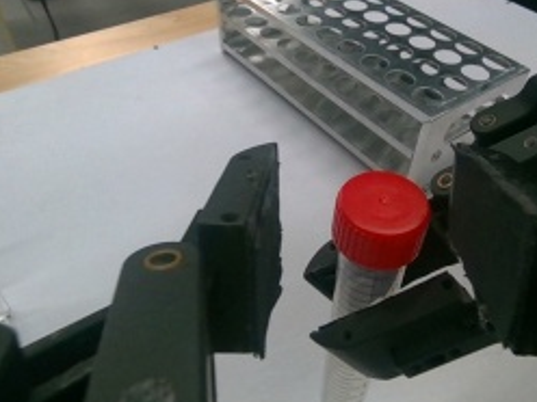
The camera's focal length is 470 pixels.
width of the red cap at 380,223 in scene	1.9 centimeters
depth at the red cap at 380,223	9.9 centimeters
